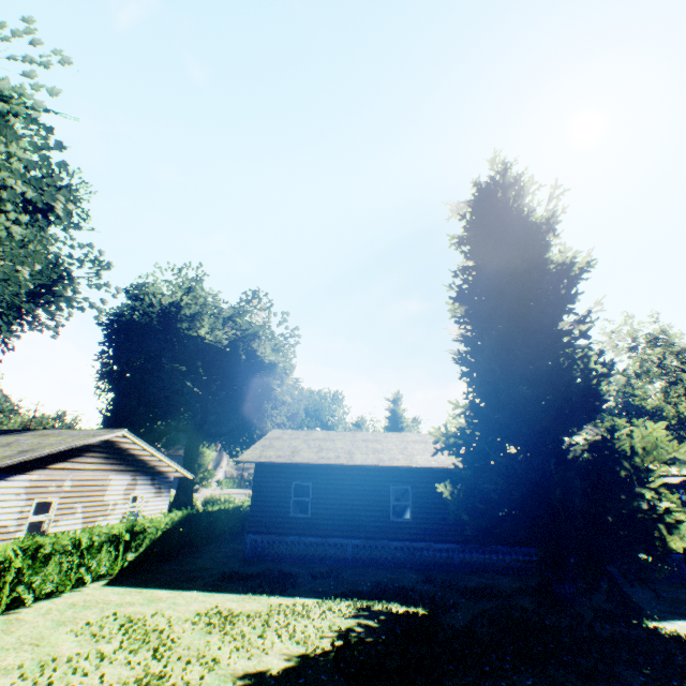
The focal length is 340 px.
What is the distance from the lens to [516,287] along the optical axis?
15.3 meters

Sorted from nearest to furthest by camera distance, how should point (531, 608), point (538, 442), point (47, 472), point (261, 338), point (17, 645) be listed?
point (17, 645) → point (531, 608) → point (538, 442) → point (47, 472) → point (261, 338)

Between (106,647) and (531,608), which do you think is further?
(531,608)

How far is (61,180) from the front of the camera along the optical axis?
535 inches

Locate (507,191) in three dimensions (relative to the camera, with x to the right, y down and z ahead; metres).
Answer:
(8.82, -8.13, 18.39)

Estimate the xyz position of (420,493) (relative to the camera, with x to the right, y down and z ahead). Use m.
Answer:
(3.88, 7.52, 17.12)

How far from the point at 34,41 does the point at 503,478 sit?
1926 centimetres

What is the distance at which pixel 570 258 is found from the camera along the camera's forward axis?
14297mm

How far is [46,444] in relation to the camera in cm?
1521

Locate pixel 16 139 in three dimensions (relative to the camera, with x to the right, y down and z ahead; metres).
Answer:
(-9.58, -5.96, 10.06)

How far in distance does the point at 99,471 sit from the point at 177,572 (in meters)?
6.72

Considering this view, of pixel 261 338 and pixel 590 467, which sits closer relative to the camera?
pixel 590 467

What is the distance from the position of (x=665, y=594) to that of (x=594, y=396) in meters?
8.79

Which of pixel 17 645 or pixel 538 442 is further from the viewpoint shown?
pixel 538 442

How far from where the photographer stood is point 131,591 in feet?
39.0

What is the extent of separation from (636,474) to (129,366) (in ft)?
122

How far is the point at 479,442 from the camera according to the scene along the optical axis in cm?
1417

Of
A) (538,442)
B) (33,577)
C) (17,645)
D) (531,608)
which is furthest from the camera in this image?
(538,442)

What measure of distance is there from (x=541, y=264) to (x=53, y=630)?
21.1m

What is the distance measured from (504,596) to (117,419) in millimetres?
35160

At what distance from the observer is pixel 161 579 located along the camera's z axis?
13273mm

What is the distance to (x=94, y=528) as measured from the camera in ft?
43.5

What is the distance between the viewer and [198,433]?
35625 mm
